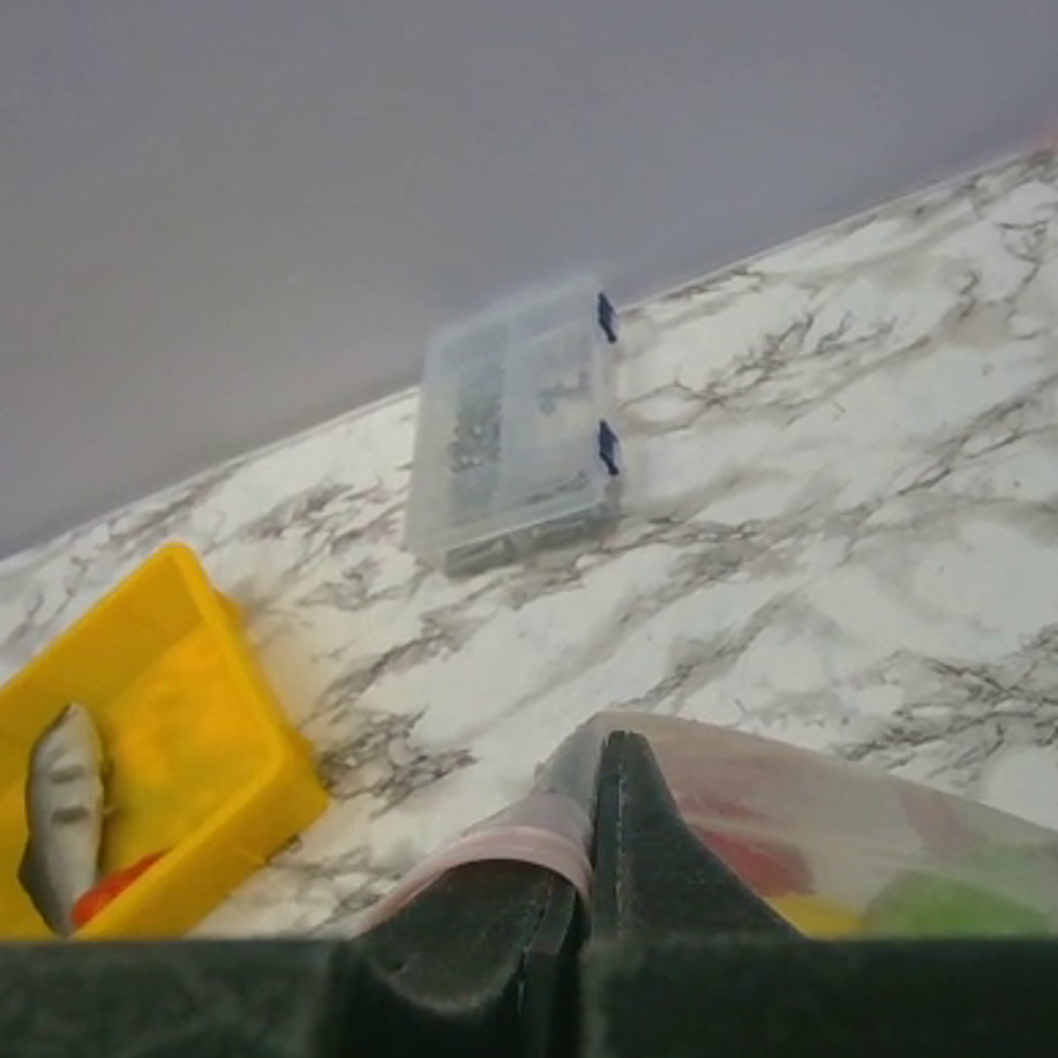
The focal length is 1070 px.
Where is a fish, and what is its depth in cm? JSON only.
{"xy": [72, 770], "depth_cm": 69.5}
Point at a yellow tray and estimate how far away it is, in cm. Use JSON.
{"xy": [173, 764], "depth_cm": 71.1}
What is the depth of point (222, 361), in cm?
79.2
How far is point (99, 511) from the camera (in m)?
0.913
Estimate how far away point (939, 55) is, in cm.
64.4
